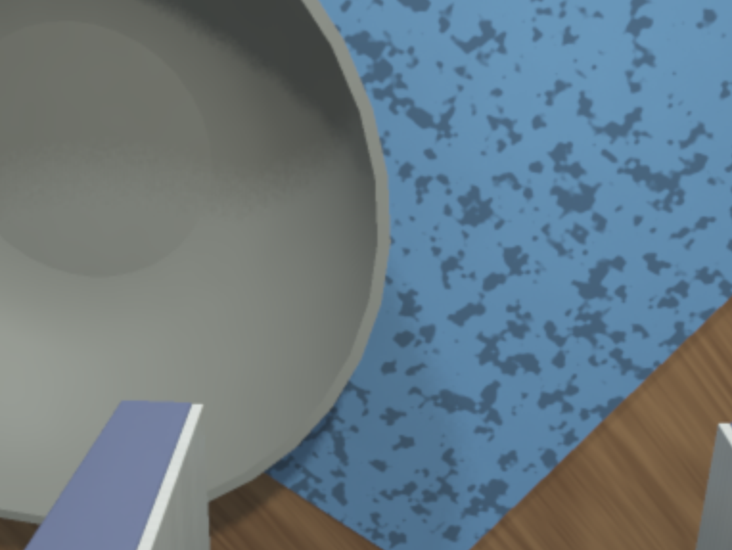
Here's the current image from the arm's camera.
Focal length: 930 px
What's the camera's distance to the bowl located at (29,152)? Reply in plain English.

Roughly 26.9 centimeters.

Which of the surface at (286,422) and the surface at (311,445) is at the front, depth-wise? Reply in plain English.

the surface at (286,422)

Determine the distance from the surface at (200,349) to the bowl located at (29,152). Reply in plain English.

Straight line: 7.7 centimeters.

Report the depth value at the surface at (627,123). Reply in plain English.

I'd estimate 25.8 centimeters.

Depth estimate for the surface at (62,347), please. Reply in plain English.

It's about 28.6 centimeters away.

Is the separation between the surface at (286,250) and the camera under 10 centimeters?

nope

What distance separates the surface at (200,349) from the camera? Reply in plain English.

Its depth is about 27.7 centimeters.

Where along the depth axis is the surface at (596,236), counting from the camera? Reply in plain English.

The depth is 27.2 centimeters.

